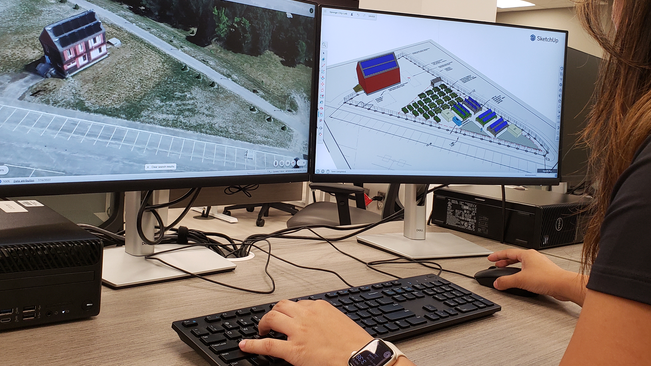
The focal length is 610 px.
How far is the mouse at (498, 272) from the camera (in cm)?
97.0
